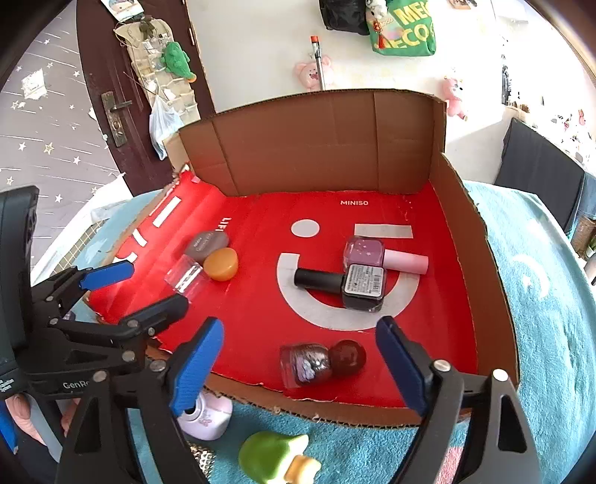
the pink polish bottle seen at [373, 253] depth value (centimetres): 19.1
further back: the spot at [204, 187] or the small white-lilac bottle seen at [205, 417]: spot at [204, 187]
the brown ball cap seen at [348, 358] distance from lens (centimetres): 13.1
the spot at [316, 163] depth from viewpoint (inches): 10.9
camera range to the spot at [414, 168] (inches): 9.5
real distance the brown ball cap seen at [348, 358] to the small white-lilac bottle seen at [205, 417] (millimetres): 105
